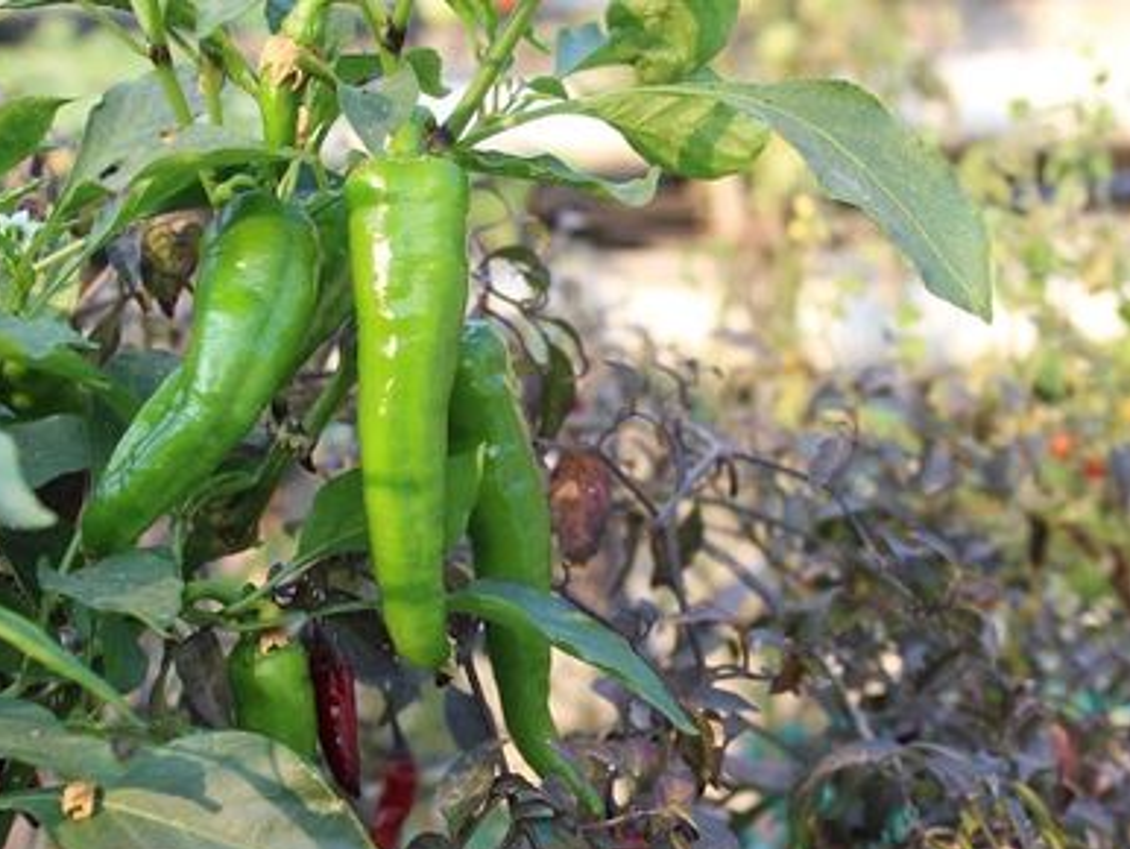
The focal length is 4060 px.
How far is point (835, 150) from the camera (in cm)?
94.9
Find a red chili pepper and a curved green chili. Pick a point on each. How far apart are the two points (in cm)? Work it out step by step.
Red chili pepper: pixel (335, 712), depth ≈ 105.8 cm
Curved green chili: pixel (405, 379), depth ≈ 97.4 cm
Gap across the image ≈ 8.4 cm
Depth gap = 105.8 - 97.4 = 8.4 cm
Total distance = √(gap across the image² + depth gap²) = √(8.4² + 8.4²) = 11.9 cm
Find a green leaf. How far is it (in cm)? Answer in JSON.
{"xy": [876, 177], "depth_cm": 94.8}
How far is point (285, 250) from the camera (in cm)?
96.9
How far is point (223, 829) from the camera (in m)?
0.925
